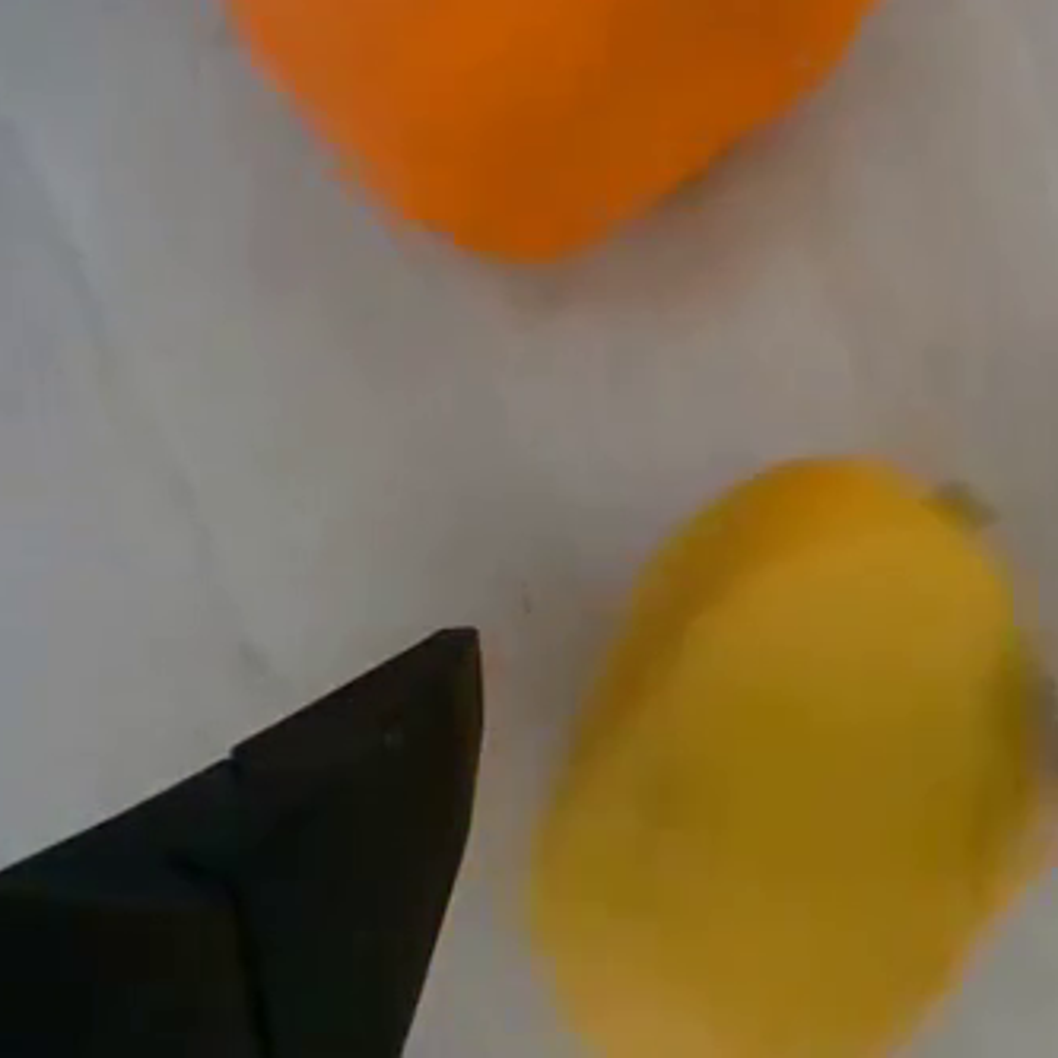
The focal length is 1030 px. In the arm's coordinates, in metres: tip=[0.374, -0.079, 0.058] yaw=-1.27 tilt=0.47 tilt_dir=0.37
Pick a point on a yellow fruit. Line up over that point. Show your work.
Yellow fruit: pixel (792, 754)
Spot straight below the gripper: (762, 674)
Error right in the picture ≈ 0.003 m
Error up in the picture ≈ -0.008 m
Picture right, in the arm's axes = (cos(yaw), sin(yaw)) = (cos(-1.27), sin(-1.27)) = (0.296, -0.955)
Picture up, in the arm's axes = (-sin(yaw), cos(yaw)) = (0.955, 0.296)
Move = error right * picture right + error up * picture up = 0.003 * (0.296, -0.955) + (-0.008) * (0.955, 0.296) = (-0.007, -0.005) m
Goal = tip + move = (0.374, -0.079) + (-0.007, -0.005) = (0.367, -0.084) m
Length of the move = sqrt((-0.007)^2 + (-0.005)^2) = 0.009 m
Lined up before moving (within 0.02 m)? 0.009 < 0.02, so yes
